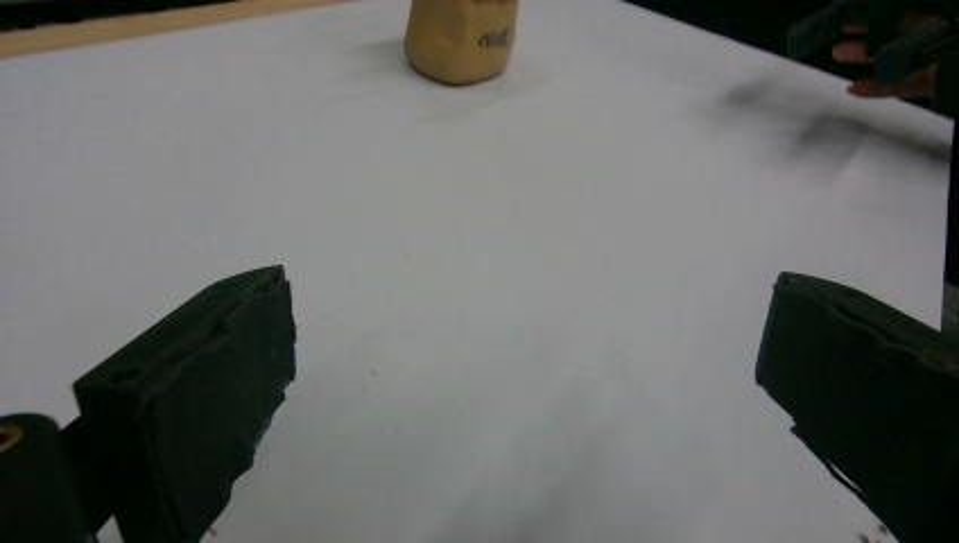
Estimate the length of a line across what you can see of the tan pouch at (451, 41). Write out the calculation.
Real size ≈ 7.9 cm
Edges: (405, 41), (512, 41)
Apparent size = 512 − 405 = 107 px
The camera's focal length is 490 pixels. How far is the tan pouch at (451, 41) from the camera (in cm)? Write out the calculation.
Distance = focal length × real size ÷ apparent size = 490 × 7.9 ÷ 107 = 36.2 cm
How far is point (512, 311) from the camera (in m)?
0.210
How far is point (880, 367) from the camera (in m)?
0.067
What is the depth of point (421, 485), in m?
0.152
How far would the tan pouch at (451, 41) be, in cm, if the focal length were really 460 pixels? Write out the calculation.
Distance = focal length × real size ÷ apparent size = 460 × 7.9 ÷ 107 = 34.0 cm
